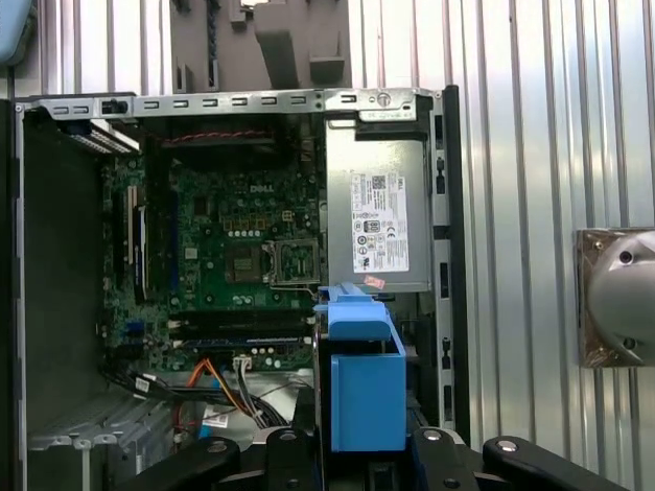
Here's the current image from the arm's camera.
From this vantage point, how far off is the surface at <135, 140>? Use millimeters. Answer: 406 mm
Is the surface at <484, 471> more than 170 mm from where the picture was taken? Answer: No
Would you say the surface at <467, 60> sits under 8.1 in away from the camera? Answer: No
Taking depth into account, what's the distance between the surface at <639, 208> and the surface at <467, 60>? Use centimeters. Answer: 26.8 cm
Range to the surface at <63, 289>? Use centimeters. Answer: 37.5 cm
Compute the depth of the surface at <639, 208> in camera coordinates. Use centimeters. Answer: 48.6 cm
